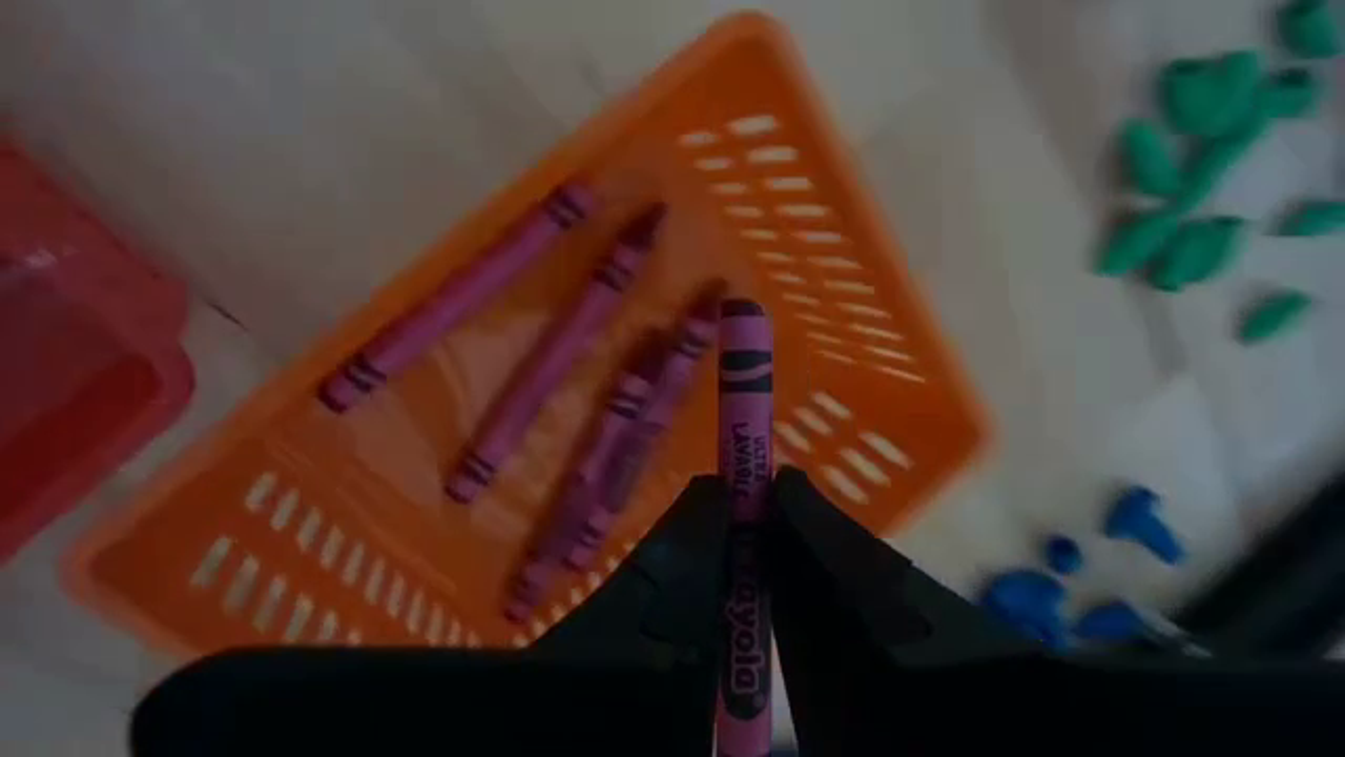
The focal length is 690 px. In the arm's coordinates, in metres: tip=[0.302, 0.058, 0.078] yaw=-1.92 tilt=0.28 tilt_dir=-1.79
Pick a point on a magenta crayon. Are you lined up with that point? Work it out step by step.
Magenta crayon: pixel (740, 421)
Spot straight below the gripper: (634, 353)
Gap right in the image ≈ -0.004 m
Gap up in the image ≈ 0.016 m (measured parallel to the ground, though from here the point appears below the landing spot)
Image right, in the arm's axes = (cos(yaw), sin(yaw)) = (cos(-1.92), sin(-1.92)) = (-0.342, -0.940)
Image up, in the arm's axes = (-sin(yaw), cos(yaw)) = (0.940, -0.342)
Move = gap right * image right + gap up * image up = -0.004 * (-0.342, -0.940) + 0.016 * (0.940, -0.342) = (0.016, -0.002) m
Target = tip + move = (0.302, 0.058) + (0.016, -0.002) = (0.318, 0.056) m
Distance to move = sqrt(0.016^2 + (-0.002)^2) = 0.016 m
Lined up (within 0.02 m)? 0.016 < 0.02, so yes
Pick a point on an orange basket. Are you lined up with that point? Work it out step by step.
Orange basket: pixel (841, 232)
Spot straight below the gripper: (634, 353)
Gap right in the image ≈ 0.036 m
Gap up in the image ≈ 0.036 m
Image right, in the arm's axes = (cos(yaw), sin(yaw)) = (cos(-1.92), sin(-1.92)) = (-0.342, -0.940)
Image up, in the arm's axes = (-sin(yaw), cos(yaw)) = (0.940, -0.342)
Move = gap right * image right + gap up * image up = 0.036 * (-0.342, -0.940) + 0.036 * (0.940, -0.342) = (0.022, -0.046) m
Target = tip + move = (0.302, 0.058) + (0.022, -0.046) = (0.324, 0.012) m
Distance to move = sqrt(0.022^2 + (-0.046)^2) = 0.051 m
Lined up (within 0.02 m)? 0.051 >= 0.02, so no
